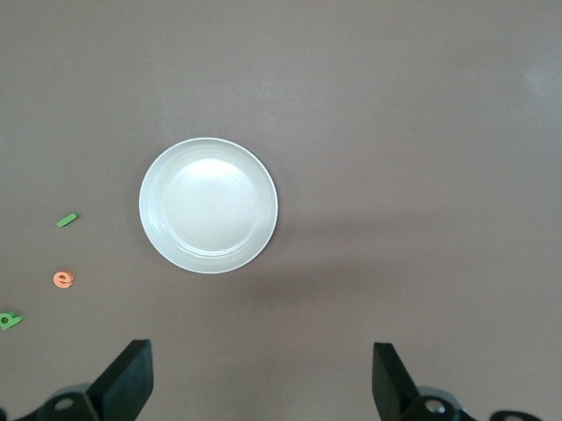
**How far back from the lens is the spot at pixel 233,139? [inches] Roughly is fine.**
approx. 22 inches

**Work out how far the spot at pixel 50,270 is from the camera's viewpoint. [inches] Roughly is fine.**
approx. 23 inches

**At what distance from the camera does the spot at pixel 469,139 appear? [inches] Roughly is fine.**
approx. 22 inches

